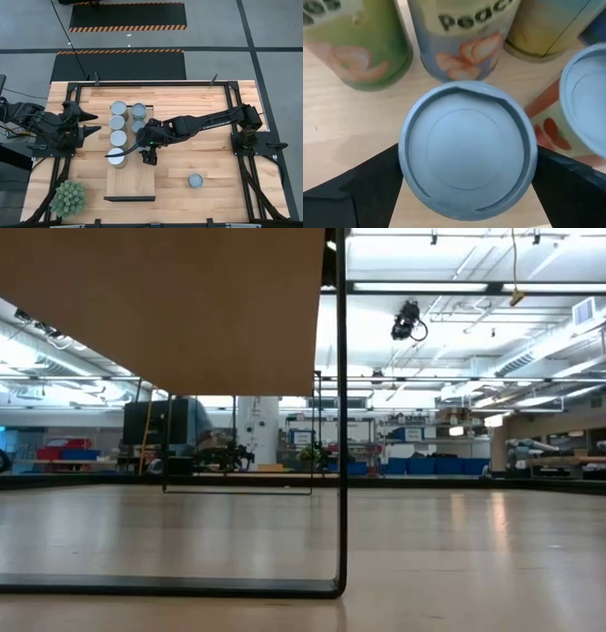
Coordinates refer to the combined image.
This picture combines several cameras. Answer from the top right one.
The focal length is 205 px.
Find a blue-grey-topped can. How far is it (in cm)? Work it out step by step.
Location: (468, 159)
Edge pixels: (402, 171), (530, 131)
Span in pixels = √((530 - 402)² + (171 - 131)²) = 134 px
Actual span ≈ 5.9 cm
Distance from the camera = focal length · actual span / span in pixels = 205 · 5.9 / 134 = 9.0 cm
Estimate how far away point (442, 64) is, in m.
0.145
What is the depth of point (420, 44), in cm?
14.2
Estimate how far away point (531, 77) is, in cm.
17.0
